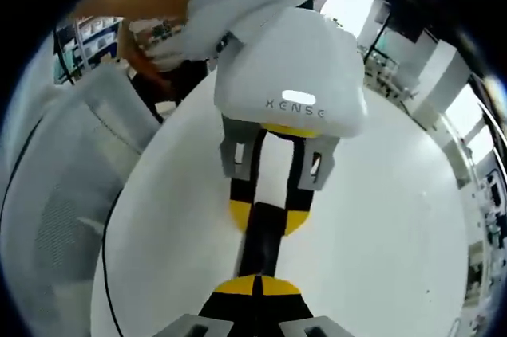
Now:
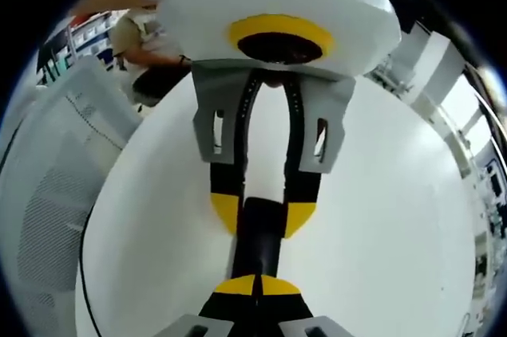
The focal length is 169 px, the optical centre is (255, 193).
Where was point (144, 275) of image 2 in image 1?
[164, 265]
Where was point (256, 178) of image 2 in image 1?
[263, 185]
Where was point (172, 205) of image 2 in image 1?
[190, 205]
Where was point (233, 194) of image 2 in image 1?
[247, 202]
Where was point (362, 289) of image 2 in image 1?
[350, 283]
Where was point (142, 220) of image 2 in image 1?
[163, 217]
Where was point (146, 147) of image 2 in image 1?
[164, 152]
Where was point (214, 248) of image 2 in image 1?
[227, 242]
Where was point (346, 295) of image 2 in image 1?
[335, 287]
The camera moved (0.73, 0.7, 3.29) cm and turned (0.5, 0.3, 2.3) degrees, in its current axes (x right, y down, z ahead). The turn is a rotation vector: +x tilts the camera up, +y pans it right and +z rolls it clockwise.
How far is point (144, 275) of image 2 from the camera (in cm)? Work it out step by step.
Same point in image 1: (164, 265)
Lens distortion: too large to triangulate
Estimated depth ≈ 12.3 cm
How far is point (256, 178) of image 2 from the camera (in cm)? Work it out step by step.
Same point in image 1: (263, 185)
Lens distortion: small
Corrected for the turn = (263, 185) rotated by (-0.5, -0.3, -2.3) degrees = (262, 186)
Disparity in y = 186 - 178 = 8 px, too small to triangulate
Estimated depth ≈ 17.8 cm
